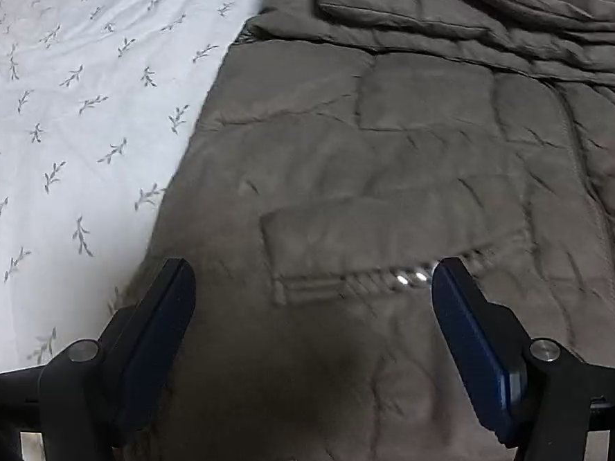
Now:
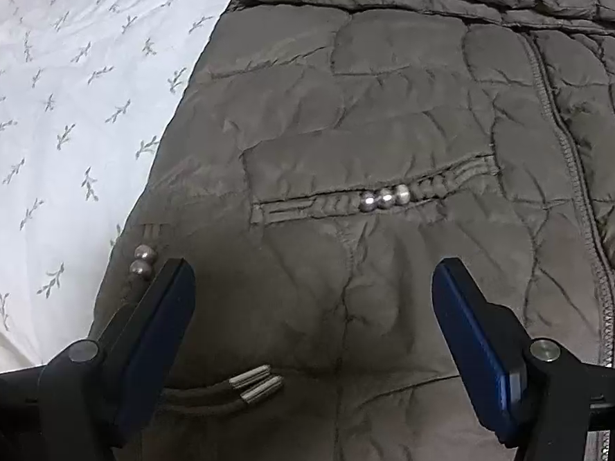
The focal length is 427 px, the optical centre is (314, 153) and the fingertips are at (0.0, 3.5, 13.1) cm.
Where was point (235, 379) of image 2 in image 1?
out of view
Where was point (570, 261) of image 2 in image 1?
[601, 341]
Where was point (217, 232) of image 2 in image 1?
[237, 317]
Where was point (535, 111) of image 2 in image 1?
[567, 177]
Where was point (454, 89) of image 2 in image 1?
[489, 152]
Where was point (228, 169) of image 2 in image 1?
[245, 240]
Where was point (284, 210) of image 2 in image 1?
[309, 288]
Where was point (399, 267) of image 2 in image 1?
[436, 356]
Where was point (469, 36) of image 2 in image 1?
[499, 89]
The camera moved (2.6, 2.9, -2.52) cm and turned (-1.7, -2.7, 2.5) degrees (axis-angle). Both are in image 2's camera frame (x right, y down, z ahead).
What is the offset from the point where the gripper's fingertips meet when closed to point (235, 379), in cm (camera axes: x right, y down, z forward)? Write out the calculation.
Match in image 1: out of view, so can't triangulate
Estimated depth ≈ 15.9 cm
Right of the camera ≈ -3.3 cm
Down from the camera ≈ 9.5 cm
Offset = (right, down, depth) - fingertips = (-3.3, 9.5, 15.9) - (0.0, 3.5, 13.1) = (-3.3, 6.0, 2.8) cm
If I closed now, would that point be between the fingertips? no
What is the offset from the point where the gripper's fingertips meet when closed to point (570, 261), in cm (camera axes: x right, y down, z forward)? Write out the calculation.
Match in image 1: (601, 341)
Lens distortion: too large to triangulate
Estimated depth ≈ 18.4 cm
Right of the camera ≈ 13.0 cm
Down from the camera ≈ 5.5 cm
Offset = (right, down, depth) - fingertips = (13.0, 5.5, 18.4) - (0.0, 3.5, 13.1) = (13.0, 2.0, 5.3) cm
If I closed now, would that point be between the fingertips? no
